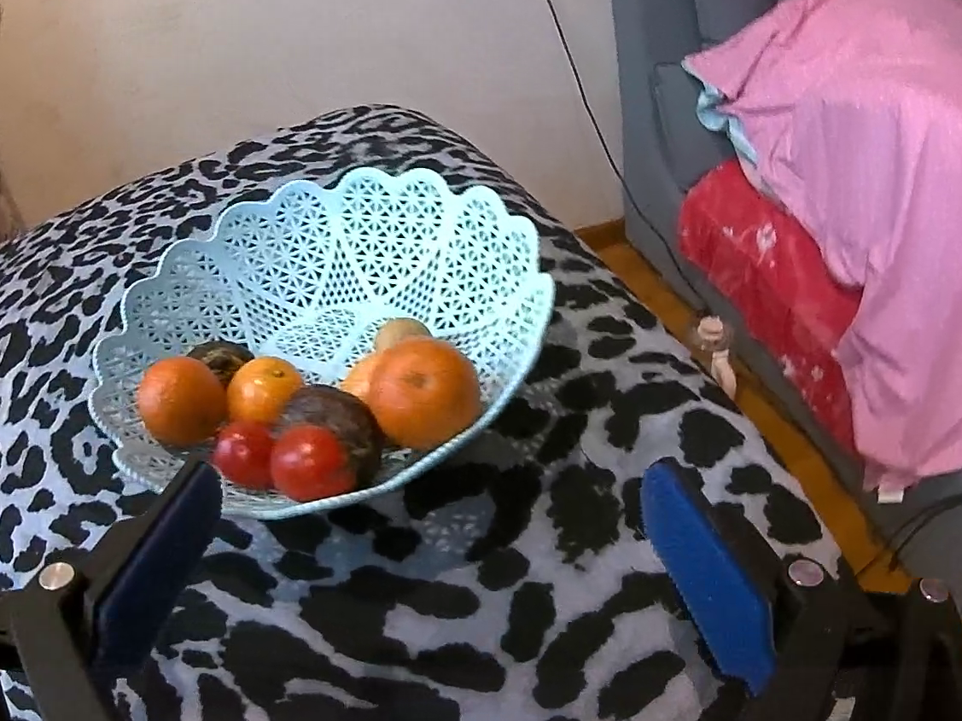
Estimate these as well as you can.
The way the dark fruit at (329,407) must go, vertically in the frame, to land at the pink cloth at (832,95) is up.
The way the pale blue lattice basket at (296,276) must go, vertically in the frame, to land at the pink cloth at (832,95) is up.
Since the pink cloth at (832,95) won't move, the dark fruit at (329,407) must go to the right in the image to meet it.
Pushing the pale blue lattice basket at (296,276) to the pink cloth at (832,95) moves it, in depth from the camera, farther
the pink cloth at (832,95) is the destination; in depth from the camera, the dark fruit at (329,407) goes farther
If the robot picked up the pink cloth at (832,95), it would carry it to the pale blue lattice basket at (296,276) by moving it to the left in the frame.
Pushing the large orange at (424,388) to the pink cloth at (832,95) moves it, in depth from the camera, farther
